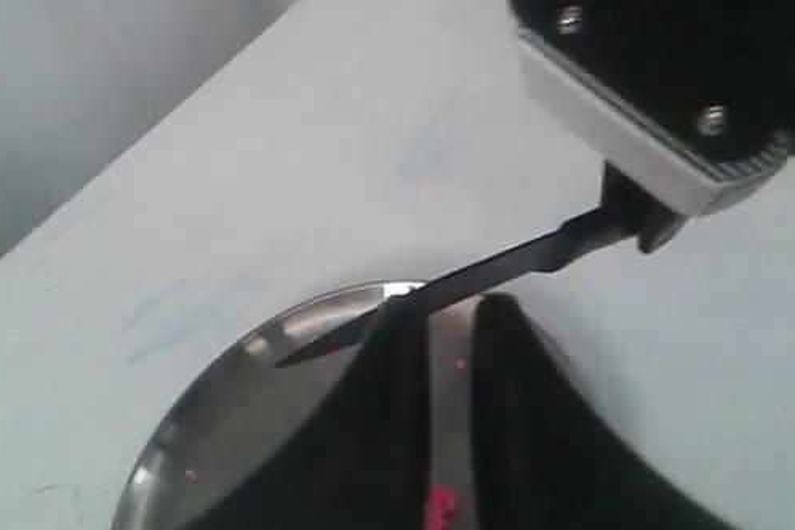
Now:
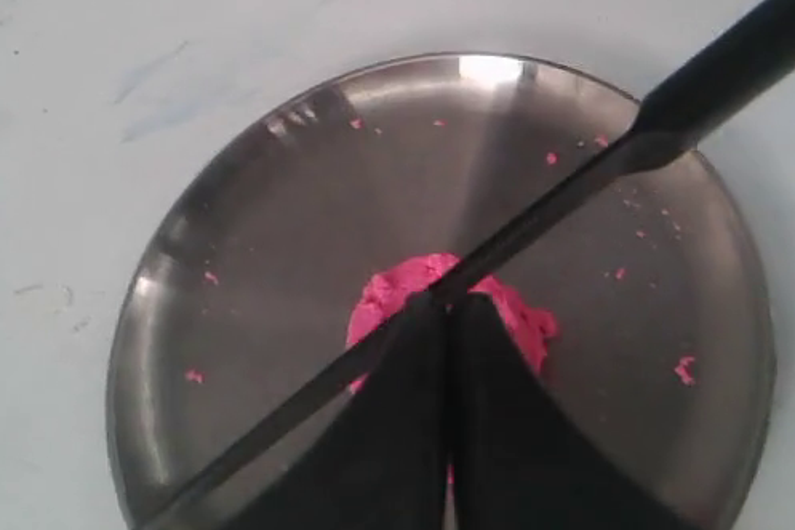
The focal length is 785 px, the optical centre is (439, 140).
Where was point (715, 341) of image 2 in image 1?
hidden
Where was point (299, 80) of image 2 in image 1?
[272, 306]
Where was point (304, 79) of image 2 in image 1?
[276, 305]
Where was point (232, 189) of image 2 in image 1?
[213, 400]
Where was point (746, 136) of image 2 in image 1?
[605, 344]
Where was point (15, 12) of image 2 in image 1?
[46, 256]
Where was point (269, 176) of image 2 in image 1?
[242, 388]
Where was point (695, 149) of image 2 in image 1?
[563, 355]
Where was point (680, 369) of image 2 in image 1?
hidden
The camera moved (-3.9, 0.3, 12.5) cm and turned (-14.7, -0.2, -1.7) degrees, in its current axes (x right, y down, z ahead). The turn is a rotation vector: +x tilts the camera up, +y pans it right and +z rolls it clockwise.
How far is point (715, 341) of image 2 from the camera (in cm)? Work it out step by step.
Match in image 1: hidden, so can't triangulate
Depth ≈ 29.2 cm
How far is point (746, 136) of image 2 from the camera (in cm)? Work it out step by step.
Match in image 1: (605, 344)
Lens distortion: small
Without the rotation = (605, 344) rotated by (14.7, 0.2, 1.7) degrees = (599, 143)
Shift in x = 599 − 746 = -147 px
Pixels from centre = 599 − 439 = 160 px
Depth = (focal length × move right − pixels from centre × move ahead) / shift = (785 × (-3.9) − 160 × 12.5) / (-147) = (-3061.5 − 2000) / (-147) = -5061.5 / (-147) = 34.4 cm
